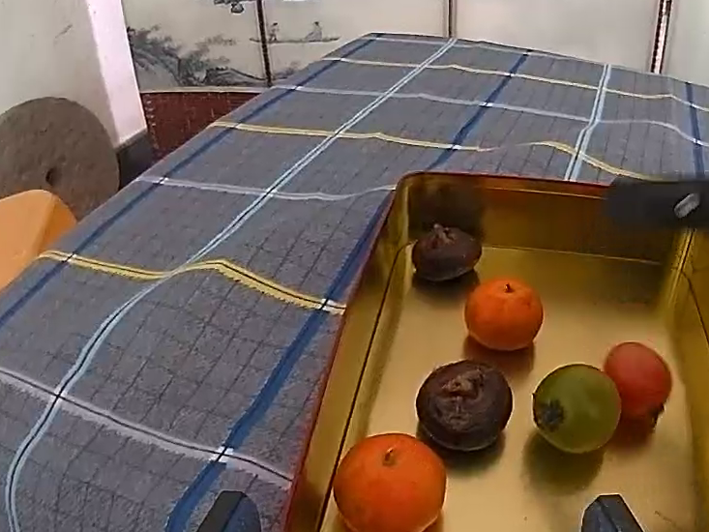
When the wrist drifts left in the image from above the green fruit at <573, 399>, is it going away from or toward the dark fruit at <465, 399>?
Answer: Toward.
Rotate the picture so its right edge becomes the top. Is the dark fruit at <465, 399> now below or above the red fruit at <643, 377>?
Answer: Below.
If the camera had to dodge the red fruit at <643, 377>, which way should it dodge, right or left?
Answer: Left.
